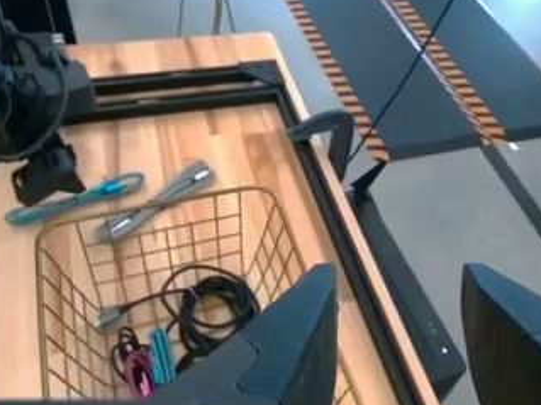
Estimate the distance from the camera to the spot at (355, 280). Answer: 0.64 m.
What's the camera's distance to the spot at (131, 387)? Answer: 0.53 m.
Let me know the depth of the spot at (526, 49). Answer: 2.61 m.
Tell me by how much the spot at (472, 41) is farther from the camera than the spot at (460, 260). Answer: 0.86 m.
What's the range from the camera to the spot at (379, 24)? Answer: 2.64 m.
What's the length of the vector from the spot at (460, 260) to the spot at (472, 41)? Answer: 1.36 m.
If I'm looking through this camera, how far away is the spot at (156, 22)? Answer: 2.45 m.
